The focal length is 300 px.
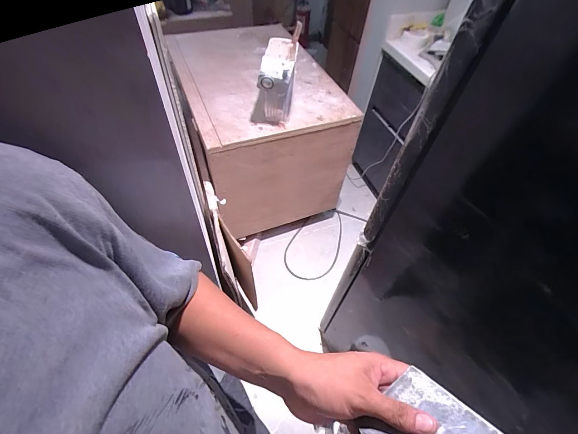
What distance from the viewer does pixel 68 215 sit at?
0.650 feet

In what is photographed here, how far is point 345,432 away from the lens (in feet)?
3.420

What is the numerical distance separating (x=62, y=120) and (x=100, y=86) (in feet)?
0.187

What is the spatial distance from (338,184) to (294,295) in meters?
0.655

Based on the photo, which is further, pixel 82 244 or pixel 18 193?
pixel 82 244

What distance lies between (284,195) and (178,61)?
0.762 m

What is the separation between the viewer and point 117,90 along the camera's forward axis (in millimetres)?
294

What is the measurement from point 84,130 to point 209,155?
2.578ft

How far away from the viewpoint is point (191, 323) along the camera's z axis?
0.355 m

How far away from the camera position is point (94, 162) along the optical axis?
34.7 cm

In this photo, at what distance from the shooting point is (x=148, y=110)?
0.319 meters

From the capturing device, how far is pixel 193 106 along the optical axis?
4.042ft

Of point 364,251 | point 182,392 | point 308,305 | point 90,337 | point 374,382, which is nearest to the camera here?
point 90,337

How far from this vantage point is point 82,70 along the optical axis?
274 mm

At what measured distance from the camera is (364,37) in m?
1.499

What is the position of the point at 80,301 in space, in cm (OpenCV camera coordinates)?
(-13.5, 5.5, 19.3)

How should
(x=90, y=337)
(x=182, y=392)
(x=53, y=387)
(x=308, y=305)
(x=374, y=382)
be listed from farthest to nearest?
(x=308, y=305) > (x=374, y=382) > (x=182, y=392) > (x=90, y=337) > (x=53, y=387)

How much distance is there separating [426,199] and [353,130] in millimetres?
787

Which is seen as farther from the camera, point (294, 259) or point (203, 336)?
point (294, 259)

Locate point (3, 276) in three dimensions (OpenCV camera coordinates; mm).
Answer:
(-155, 33, 163)

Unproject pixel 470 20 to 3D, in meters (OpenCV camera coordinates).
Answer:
(0.229, -0.248, 0.377)

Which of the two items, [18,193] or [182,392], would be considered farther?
[182,392]

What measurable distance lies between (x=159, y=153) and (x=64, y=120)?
0.307 feet
